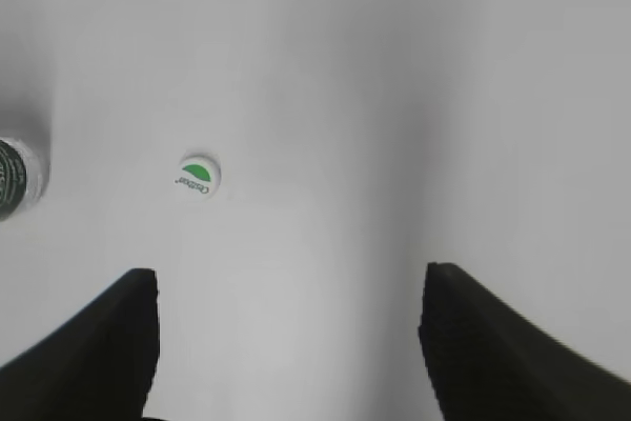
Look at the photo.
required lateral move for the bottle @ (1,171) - Left.
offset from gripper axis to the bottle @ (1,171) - Left by 170 millimeters, down by 42 millimeters.
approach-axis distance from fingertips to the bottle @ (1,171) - 195 millimeters.
